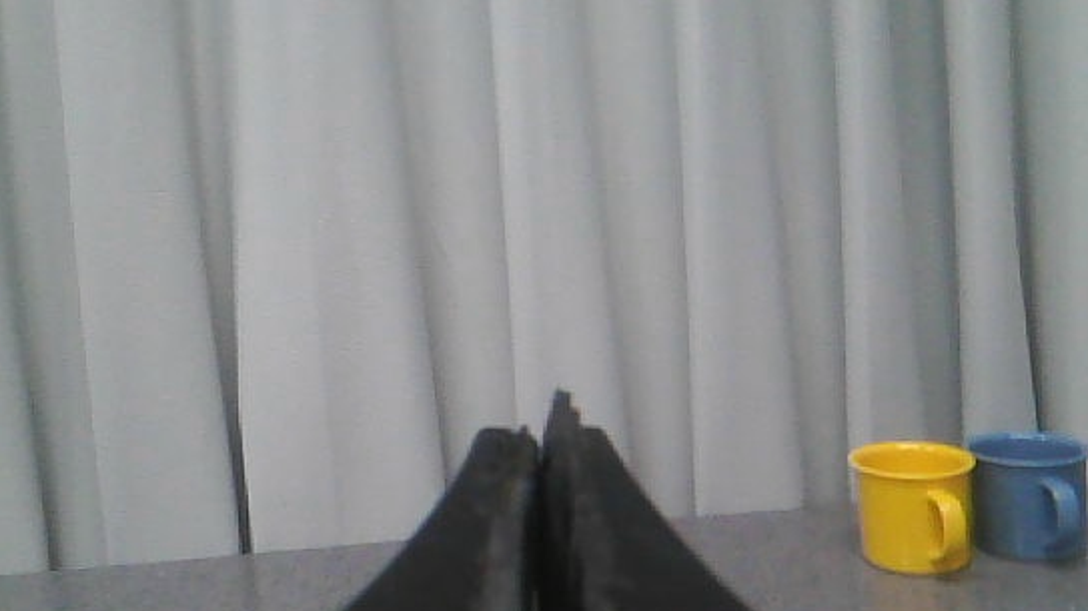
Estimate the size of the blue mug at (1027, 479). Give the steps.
Real size ≈ 8.6 cm
Edge pixels: (1027, 433), (1027, 559)
Apparent size = 559 - 433 = 126 px
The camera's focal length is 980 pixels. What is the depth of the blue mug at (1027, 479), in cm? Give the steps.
Distance from the camera = focal length · real size / apparent size = 980 · 8.6 / 126 = 66.9 cm
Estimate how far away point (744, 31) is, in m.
0.735
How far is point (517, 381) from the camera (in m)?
0.747
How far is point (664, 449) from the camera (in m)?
0.773
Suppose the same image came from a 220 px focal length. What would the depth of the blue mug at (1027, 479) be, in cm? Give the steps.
Distance from the camera = focal length · real size / apparent size = 220 · 8.6 / 126 = 15.0 cm
